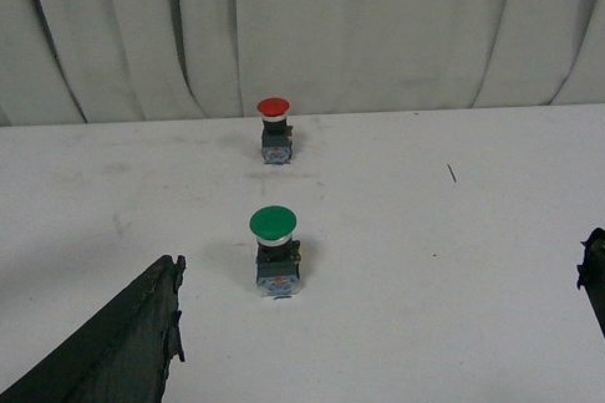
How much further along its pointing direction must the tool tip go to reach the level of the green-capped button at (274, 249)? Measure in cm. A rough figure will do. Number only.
23
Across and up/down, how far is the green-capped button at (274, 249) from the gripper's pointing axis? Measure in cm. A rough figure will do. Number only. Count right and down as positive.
-5, 20
